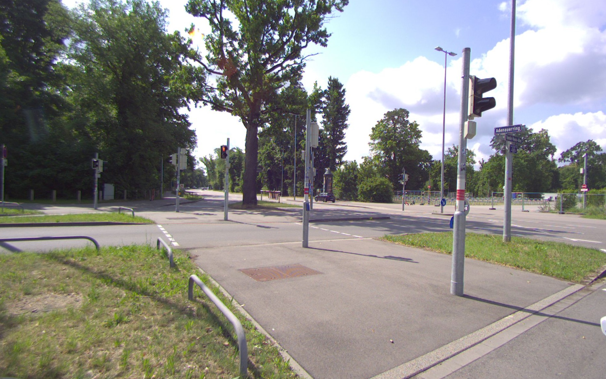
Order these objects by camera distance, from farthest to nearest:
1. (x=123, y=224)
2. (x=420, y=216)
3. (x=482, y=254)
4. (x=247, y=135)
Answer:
(x=247, y=135), (x=420, y=216), (x=123, y=224), (x=482, y=254)

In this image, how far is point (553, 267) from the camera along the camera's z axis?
6.24m

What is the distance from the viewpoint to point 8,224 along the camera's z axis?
32.2ft

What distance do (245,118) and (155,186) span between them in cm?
2373

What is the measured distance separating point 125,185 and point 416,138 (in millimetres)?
66981

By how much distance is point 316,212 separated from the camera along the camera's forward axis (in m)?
17.9

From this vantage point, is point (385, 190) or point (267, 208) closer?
point (267, 208)

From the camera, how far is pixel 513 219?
19.2m

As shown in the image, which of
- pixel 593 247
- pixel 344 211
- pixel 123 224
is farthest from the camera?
pixel 344 211

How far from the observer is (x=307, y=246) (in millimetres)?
8130

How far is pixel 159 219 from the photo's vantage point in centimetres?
1263

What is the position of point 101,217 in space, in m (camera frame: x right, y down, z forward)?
(-6.97, 0.95, 11.22)

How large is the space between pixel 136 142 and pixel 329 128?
42.8 meters

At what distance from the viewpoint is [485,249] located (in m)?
7.75

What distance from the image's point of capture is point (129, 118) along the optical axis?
2675cm

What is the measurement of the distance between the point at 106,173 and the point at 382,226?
25.8 metres

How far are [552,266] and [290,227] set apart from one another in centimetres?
761

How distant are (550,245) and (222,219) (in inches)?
433

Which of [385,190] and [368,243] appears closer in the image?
[368,243]

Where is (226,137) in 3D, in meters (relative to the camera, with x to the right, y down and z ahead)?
(-3.30, -2.17, 14.04)

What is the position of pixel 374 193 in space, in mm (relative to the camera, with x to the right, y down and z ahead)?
(11612, 556, 52410)

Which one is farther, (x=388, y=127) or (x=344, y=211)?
(x=388, y=127)

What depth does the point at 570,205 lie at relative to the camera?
32.5m
